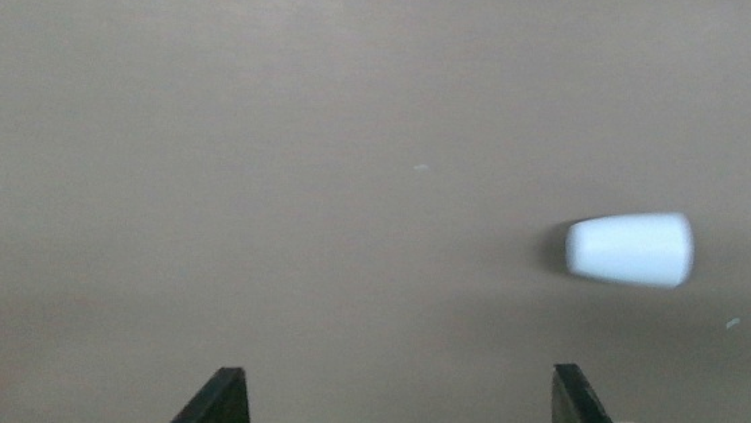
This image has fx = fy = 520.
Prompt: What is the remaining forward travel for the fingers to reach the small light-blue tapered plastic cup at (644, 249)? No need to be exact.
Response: 36 cm

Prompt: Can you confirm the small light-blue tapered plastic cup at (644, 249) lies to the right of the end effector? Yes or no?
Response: yes

